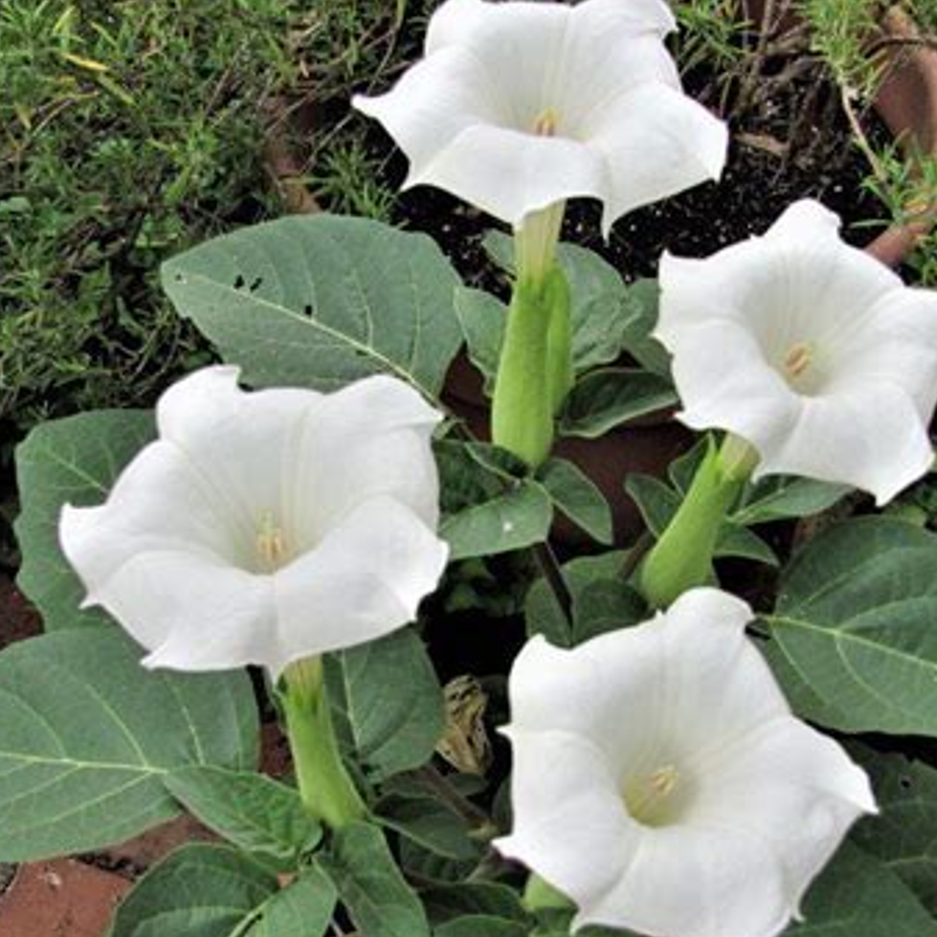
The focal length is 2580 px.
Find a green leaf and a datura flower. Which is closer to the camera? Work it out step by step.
Green leaf: at (59, 746), depth ~ 115.3 cm
Datura flower: at (265, 524), depth ~ 100.3 cm
Compare the depths: 100.3 < 115.3
Closer: datura flower
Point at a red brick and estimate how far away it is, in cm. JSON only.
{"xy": [48, 924], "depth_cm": 155.0}
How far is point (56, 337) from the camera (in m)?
1.43
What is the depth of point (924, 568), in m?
1.16
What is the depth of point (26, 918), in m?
1.55
